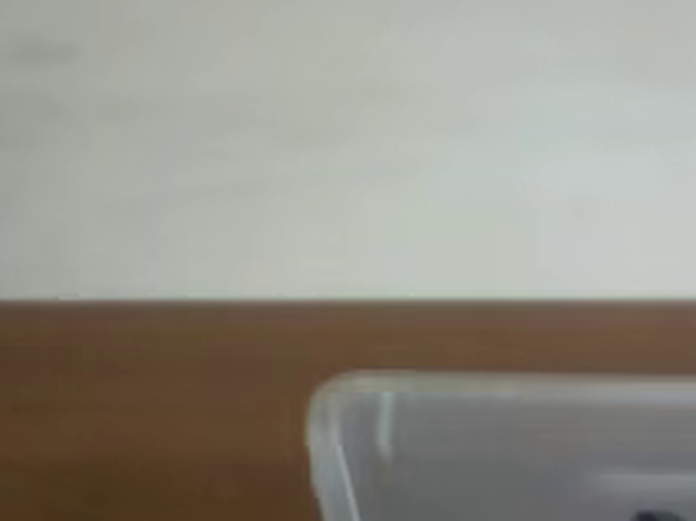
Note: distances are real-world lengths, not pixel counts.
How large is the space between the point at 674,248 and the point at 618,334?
0.229ft

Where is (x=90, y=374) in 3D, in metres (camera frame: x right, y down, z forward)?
(-0.148, 0.066, 0.610)

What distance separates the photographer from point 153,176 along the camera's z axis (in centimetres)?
64.0

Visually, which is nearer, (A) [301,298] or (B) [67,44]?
(B) [67,44]

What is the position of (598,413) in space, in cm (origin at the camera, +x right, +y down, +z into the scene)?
(8.7, 5.4, 42.0)

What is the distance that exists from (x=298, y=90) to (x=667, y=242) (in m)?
0.259

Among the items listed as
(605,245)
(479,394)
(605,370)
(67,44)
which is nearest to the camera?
(479,394)

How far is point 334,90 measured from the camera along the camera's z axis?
634mm

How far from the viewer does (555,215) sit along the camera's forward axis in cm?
70.5

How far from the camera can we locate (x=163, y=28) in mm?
593

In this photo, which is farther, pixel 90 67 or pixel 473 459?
pixel 90 67

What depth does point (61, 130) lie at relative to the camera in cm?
61.4

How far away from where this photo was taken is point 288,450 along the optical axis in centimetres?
57.6

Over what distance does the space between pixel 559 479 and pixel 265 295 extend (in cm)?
30.2

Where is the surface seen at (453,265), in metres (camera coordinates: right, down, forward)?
(0.063, 0.002, 0.711)

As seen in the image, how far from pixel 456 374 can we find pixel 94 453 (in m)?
0.218

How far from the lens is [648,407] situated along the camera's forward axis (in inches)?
16.61

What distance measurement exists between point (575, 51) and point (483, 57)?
5.2 cm

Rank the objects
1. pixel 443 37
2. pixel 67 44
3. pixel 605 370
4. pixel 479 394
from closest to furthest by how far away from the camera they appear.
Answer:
pixel 479 394, pixel 67 44, pixel 443 37, pixel 605 370

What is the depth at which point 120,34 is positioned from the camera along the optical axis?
591mm

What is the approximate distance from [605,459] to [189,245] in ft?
1.040

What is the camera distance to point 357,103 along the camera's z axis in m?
0.640
